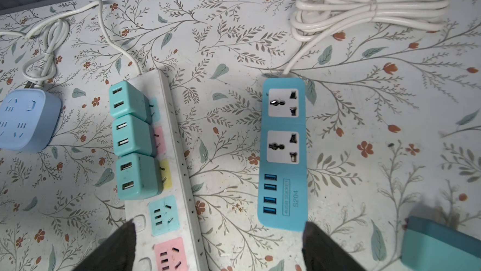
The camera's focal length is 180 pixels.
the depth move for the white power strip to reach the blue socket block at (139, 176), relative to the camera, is closer
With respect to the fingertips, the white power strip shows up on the left side of the frame.
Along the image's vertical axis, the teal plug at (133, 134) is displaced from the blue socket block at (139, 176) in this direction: up.
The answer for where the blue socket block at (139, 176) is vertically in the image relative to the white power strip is down.
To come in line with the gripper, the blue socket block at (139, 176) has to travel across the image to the right.
